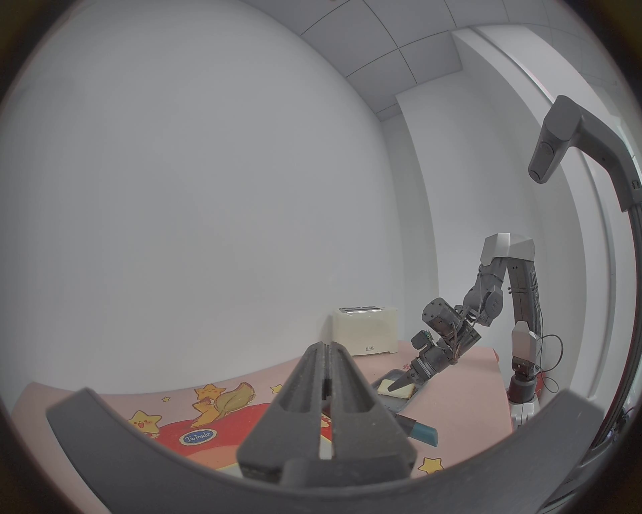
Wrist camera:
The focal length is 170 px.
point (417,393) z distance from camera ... 12.3 in.
